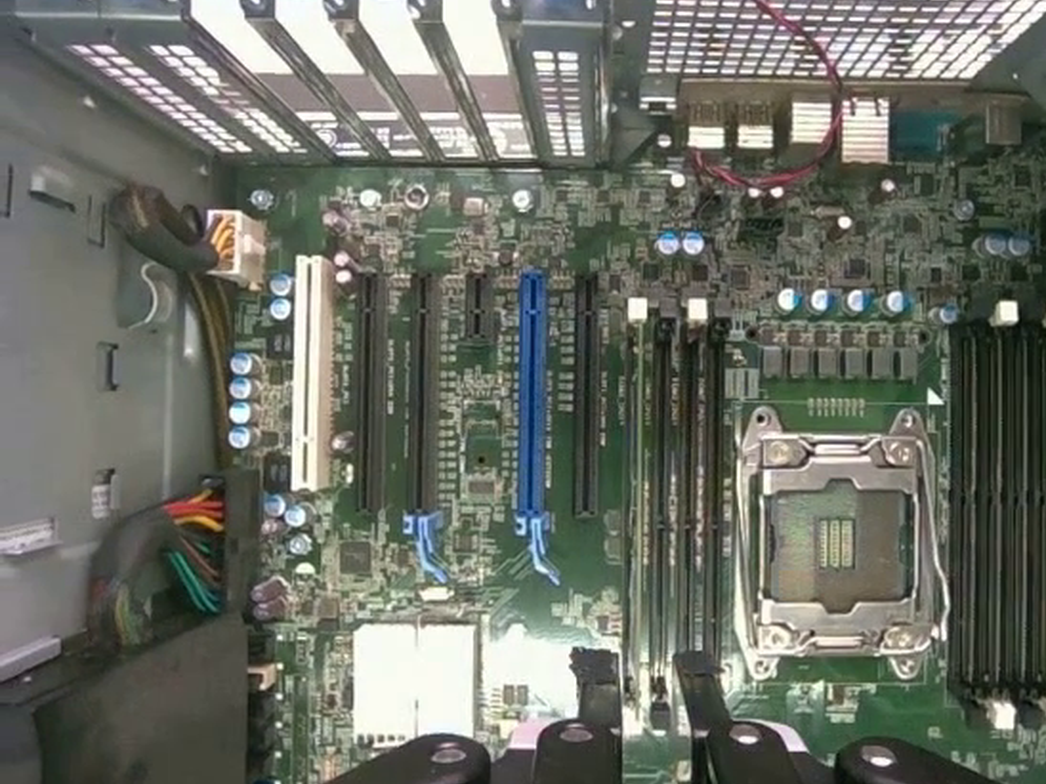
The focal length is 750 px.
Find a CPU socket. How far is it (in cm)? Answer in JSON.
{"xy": [836, 567], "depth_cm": 28.5}
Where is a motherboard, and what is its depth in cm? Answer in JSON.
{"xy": [646, 414], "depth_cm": 28.7}
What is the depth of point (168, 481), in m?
0.258
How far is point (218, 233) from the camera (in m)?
0.258
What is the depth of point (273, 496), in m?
0.280
